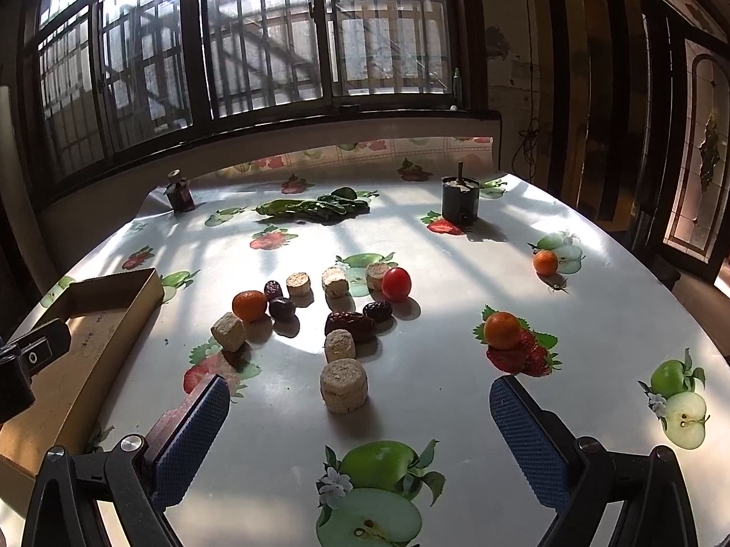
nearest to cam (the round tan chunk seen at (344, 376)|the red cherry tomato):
The round tan chunk.
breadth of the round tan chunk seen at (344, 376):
0.032 meters.
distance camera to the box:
0.327 meters.
